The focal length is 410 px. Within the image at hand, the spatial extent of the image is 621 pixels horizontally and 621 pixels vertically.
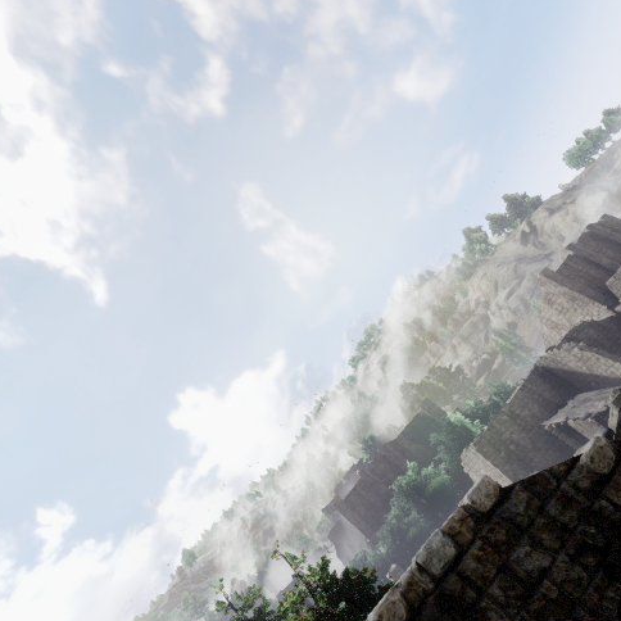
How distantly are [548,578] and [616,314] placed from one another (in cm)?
4132

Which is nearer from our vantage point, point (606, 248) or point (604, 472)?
point (604, 472)

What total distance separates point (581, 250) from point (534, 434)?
22.0m

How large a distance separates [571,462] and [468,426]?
41.3 metres

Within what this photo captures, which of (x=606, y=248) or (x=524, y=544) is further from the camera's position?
(x=606, y=248)

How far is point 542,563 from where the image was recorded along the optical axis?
20.8 ft

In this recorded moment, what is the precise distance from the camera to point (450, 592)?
6196 millimetres

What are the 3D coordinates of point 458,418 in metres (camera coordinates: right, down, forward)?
(15.99, 11.99, 45.79)

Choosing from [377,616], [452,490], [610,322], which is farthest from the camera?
[452,490]

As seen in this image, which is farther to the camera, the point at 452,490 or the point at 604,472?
the point at 452,490

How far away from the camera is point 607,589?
6143 mm

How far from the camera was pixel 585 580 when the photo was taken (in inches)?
245

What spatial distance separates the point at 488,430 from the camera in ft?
110

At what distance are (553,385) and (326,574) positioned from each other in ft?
101

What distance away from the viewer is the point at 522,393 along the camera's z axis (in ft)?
117

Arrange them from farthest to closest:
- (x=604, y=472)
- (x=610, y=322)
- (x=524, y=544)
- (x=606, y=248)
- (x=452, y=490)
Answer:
(x=606, y=248)
(x=452, y=490)
(x=610, y=322)
(x=604, y=472)
(x=524, y=544)

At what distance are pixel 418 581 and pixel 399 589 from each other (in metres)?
0.32

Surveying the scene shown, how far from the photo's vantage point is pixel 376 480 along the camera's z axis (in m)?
52.5

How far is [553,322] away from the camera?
45.5 meters

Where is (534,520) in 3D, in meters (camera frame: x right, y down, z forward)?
(3.53, 3.35, 6.70)

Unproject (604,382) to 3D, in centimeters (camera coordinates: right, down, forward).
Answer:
(2239, 568, 3312)

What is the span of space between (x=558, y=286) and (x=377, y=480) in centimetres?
3043

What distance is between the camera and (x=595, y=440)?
7.31 metres
